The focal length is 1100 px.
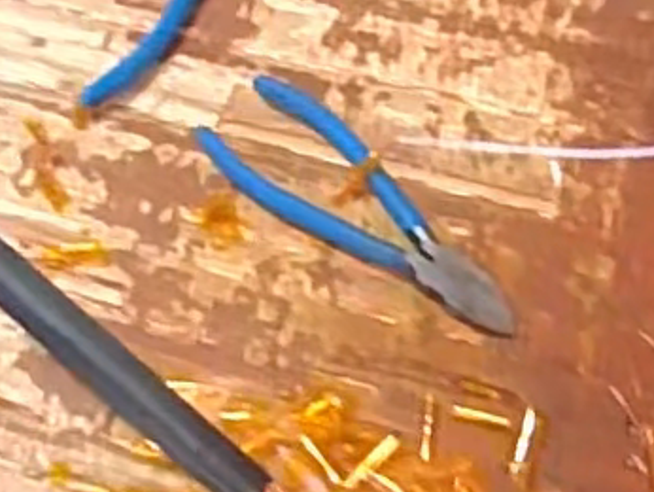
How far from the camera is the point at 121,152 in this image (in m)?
0.47

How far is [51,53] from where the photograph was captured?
19.73 inches

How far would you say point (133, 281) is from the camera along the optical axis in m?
0.44

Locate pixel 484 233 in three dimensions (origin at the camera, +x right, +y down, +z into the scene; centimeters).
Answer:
(6.3, -0.5, 43.4)

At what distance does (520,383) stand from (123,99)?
0.21 metres

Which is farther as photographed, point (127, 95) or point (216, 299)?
point (127, 95)

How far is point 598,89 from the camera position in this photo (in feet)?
1.53

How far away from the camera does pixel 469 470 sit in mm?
384

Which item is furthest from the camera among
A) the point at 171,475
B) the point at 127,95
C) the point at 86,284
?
the point at 127,95

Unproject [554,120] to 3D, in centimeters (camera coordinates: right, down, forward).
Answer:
(9.7, -5.3, 46.2)

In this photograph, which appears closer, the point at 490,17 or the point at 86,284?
the point at 86,284

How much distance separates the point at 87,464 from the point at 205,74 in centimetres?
17.9

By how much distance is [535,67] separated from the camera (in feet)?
1.56

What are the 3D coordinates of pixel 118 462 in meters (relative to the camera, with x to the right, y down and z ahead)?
(-0.074, 0.077, 0.397)

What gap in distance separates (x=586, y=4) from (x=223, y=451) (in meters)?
0.26

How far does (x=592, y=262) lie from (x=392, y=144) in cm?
9.7

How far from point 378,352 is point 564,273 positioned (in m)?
0.08

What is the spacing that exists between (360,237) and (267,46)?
0.11m

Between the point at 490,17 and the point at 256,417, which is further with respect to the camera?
the point at 490,17

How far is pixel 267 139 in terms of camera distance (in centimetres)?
46.8

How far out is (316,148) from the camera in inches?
18.28

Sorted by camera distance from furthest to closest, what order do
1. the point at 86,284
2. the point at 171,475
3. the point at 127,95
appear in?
1. the point at 127,95
2. the point at 86,284
3. the point at 171,475

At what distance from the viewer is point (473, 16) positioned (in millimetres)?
496
